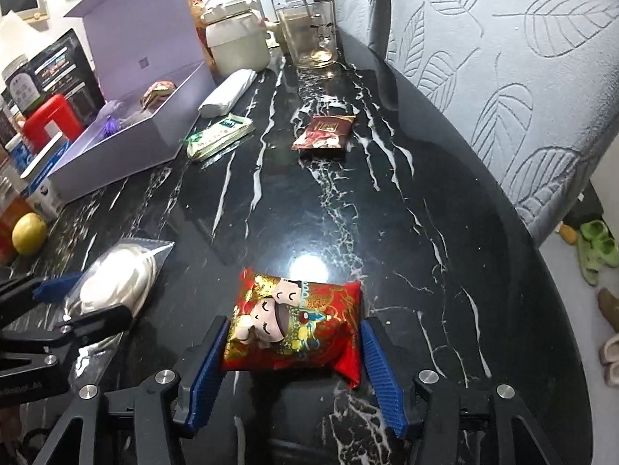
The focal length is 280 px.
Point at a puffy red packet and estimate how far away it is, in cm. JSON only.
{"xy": [285, 324], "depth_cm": 10.1}
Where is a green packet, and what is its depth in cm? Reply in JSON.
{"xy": [223, 133], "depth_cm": 26.0}
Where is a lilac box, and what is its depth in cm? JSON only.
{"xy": [145, 35], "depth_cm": 31.1}
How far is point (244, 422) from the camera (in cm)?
11.0
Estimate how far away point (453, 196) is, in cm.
16.2
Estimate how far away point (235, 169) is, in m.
0.229
